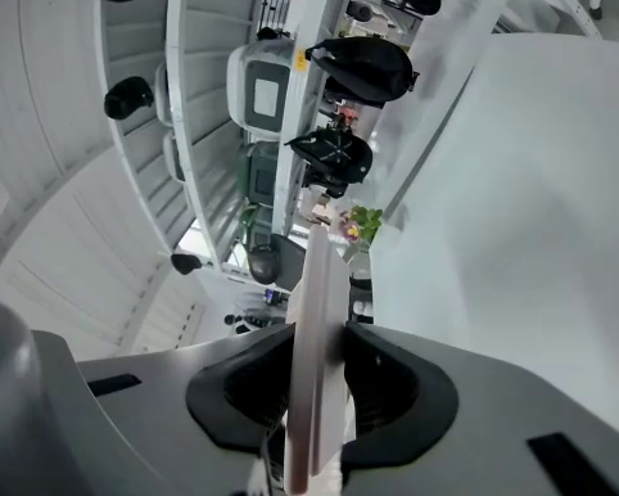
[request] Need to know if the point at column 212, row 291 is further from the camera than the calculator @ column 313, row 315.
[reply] yes
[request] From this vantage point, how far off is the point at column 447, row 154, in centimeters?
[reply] Approximately 30.4 centimeters.
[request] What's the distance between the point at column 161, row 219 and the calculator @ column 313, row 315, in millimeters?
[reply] Close to 1489 millimeters.
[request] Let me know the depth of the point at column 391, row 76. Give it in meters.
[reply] Around 0.320 meters.
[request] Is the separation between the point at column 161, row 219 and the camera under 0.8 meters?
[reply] no
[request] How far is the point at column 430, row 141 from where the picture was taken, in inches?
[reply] The depth is 17.0 inches.
